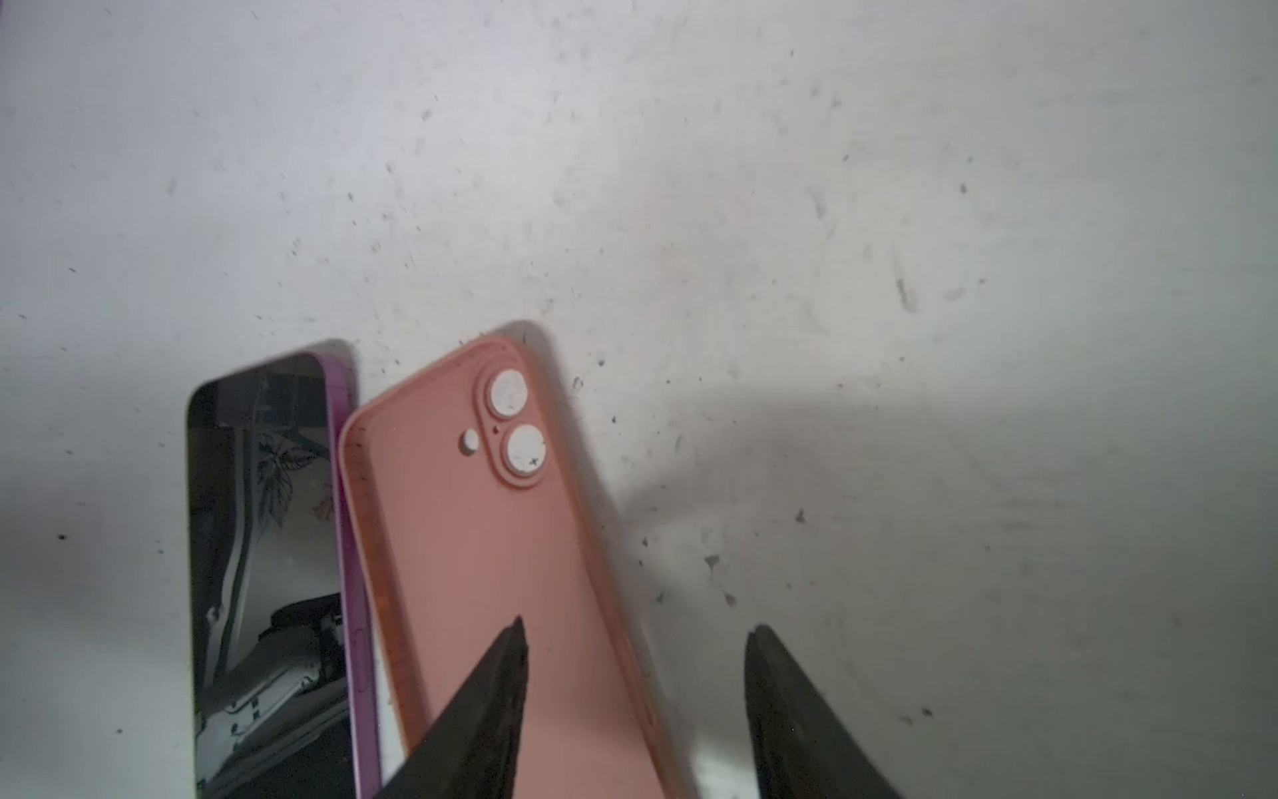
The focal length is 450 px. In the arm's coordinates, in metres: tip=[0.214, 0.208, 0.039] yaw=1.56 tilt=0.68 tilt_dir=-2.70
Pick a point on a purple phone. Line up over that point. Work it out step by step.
Purple phone: at (281, 628)
Going straight down, the gripper lands at: (667, 606)
Offset right in the image ~ -0.134 m
Offset up in the image ~ -0.016 m
Image right, in the arm's axes = (cos(yaw), sin(yaw)) = (cos(1.56), sin(1.56)) = (0.011, 1.000)
Image up, in the arm's axes = (-sin(yaw), cos(yaw)) = (-1.000, 0.011)
Move = offset right * image right + offset up * image up = -0.134 * (0.011, 1.000) + (-0.016) * (-1.000, 0.011) = (0.015, -0.134) m
New position = tip + move = (0.214, 0.208) + (0.015, -0.134) = (0.229, 0.074) m
Distance to move = sqrt(0.015**2 + (-0.134)**2) = 0.135 m
Already lined up (within 0.02 m)? 0.135 >= 0.02, so no
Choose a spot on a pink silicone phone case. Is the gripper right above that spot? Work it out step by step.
Pink silicone phone case: at (481, 550)
Going straight down, the gripper lands at: (667, 606)
Offset right in the image ~ -0.058 m
Offset up in the image ~ 0.011 m
Image right, in the arm's axes = (cos(yaw), sin(yaw)) = (cos(1.56), sin(1.56)) = (0.011, 1.000)
Image up, in the arm's axes = (-sin(yaw), cos(yaw)) = (-1.000, 0.011)
Move = offset right * image right + offset up * image up = -0.058 * (0.011, 1.000) + 0.011 * (-1.000, 0.011) = (-0.012, -0.058) m
New position = tip + move = (0.214, 0.208) + (-0.012, -0.058) = (0.202, 0.150) m
Distance to move = sqrt((-0.012)**2 + (-0.058)**2) = 0.059 m
Lined up (within 0.02 m)? 0.059 >= 0.02, so no
